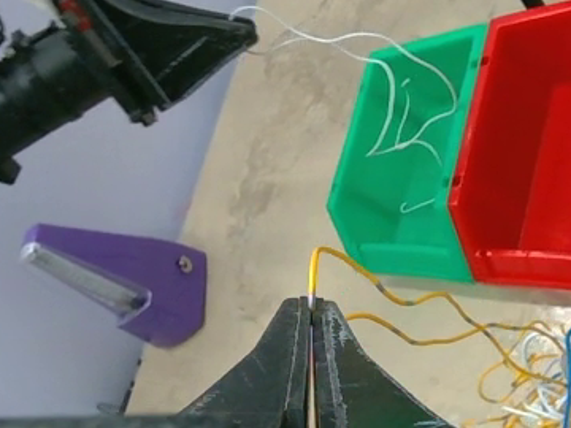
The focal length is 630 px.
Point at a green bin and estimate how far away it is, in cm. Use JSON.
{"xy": [389, 195], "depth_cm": 53.4}
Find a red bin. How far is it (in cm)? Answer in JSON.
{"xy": [544, 184], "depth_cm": 45.0}
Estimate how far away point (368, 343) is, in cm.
52.9
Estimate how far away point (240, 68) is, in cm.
87.1
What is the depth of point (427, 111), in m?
0.56
